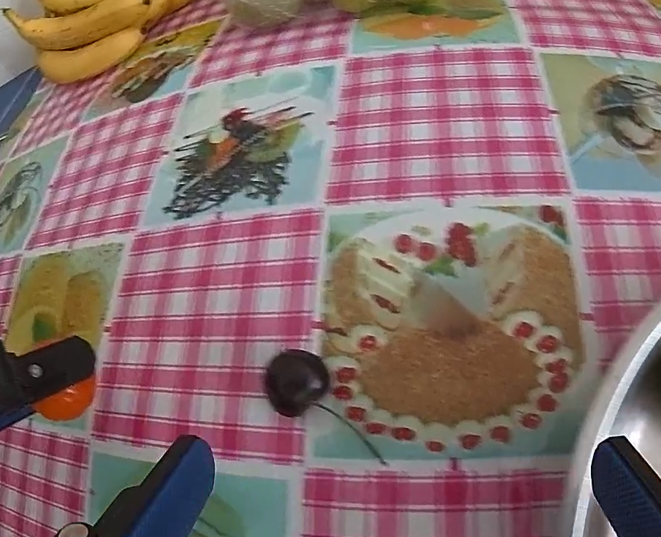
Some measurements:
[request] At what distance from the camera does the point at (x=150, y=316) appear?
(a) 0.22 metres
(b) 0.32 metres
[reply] (a)
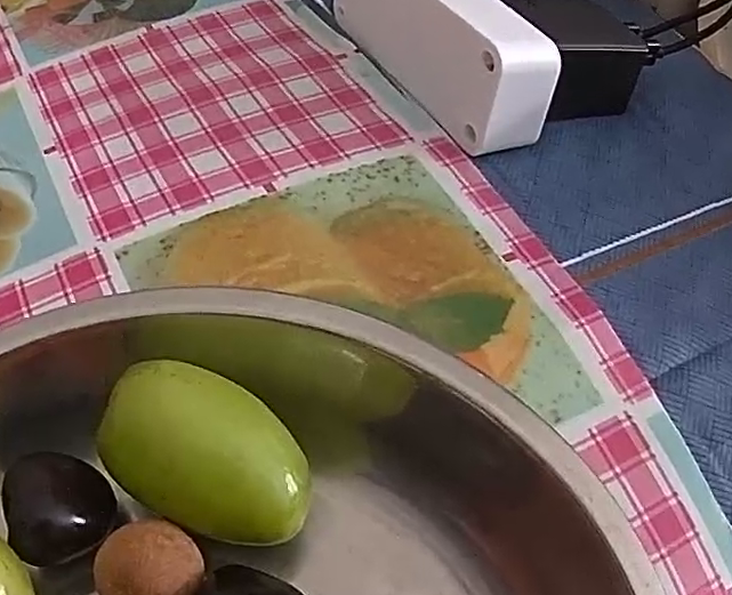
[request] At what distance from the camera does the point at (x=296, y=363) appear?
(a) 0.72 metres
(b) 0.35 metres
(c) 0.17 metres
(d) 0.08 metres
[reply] (c)
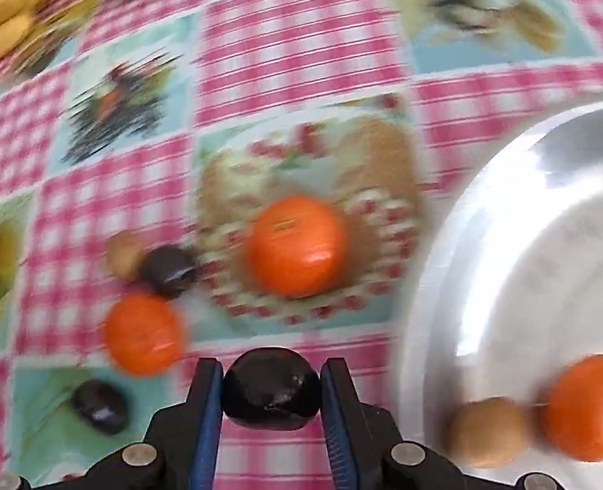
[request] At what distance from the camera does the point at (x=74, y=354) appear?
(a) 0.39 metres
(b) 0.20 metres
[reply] (b)
